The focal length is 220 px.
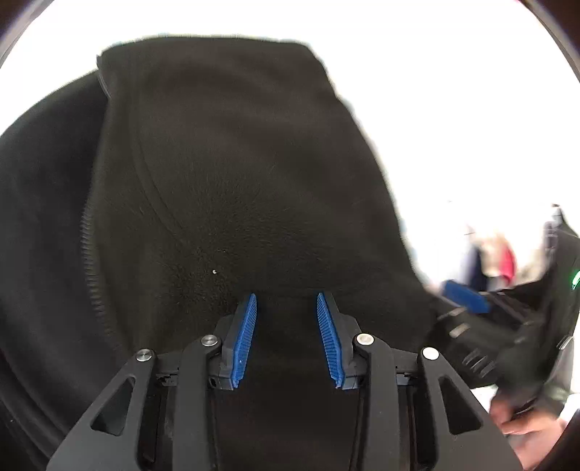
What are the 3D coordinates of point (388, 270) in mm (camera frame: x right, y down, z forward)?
(83, 24, 169)

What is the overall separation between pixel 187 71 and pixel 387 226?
224 mm

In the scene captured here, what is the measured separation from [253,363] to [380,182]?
0.18 meters

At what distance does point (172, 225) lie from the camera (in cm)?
13.1

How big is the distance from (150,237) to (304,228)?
0.10 m

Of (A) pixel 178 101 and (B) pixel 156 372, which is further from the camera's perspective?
(A) pixel 178 101

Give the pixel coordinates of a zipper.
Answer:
(91, 275)

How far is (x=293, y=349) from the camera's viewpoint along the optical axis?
0.449ft

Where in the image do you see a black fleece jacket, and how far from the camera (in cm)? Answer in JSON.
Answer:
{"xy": [235, 163], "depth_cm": 14.2}

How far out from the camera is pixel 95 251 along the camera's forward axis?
0.11 metres

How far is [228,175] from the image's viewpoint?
0.462ft

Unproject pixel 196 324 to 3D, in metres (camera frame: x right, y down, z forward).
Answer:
(-0.056, 0.053, 0.126)

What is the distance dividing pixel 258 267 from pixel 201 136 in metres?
0.10

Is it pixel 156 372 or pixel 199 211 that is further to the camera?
pixel 199 211

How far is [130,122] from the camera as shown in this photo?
0.13 meters

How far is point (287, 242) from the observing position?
14.7 cm

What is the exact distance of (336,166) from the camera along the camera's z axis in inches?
6.61

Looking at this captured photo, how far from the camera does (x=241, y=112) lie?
15.0 centimetres
